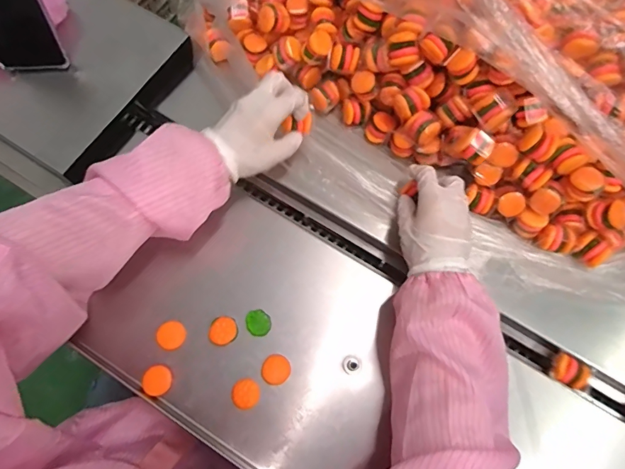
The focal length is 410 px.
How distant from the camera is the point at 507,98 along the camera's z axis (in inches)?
17.37

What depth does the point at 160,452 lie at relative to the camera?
0.456 m

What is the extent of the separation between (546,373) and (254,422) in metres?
0.398

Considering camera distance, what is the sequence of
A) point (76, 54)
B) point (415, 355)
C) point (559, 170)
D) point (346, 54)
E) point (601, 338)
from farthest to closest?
point (601, 338) → point (76, 54) → point (346, 54) → point (559, 170) → point (415, 355)

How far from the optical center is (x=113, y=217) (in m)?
0.357

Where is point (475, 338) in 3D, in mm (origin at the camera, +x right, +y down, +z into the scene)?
(146, 94, 371)

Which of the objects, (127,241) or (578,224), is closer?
(127,241)

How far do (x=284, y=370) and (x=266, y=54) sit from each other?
1.225 feet

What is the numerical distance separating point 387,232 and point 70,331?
338 mm

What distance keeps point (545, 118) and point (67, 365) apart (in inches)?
47.33

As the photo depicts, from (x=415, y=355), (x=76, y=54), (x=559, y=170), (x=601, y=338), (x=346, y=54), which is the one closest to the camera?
(x=415, y=355)

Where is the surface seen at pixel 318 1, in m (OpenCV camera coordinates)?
(0.007, -0.275, 0.484)

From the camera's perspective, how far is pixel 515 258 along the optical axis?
0.451m

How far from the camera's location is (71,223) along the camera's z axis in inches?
13.50

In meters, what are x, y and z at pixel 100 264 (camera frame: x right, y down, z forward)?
(-0.192, 0.027, 0.373)

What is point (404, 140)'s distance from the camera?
0.479 m

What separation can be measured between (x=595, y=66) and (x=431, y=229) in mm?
239

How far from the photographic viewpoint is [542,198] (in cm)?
43.4

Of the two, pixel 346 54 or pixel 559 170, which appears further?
pixel 346 54

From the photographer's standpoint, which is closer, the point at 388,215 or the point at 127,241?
the point at 127,241

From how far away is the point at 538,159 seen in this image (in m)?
0.420

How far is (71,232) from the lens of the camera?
0.342 meters

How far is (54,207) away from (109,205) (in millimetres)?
41
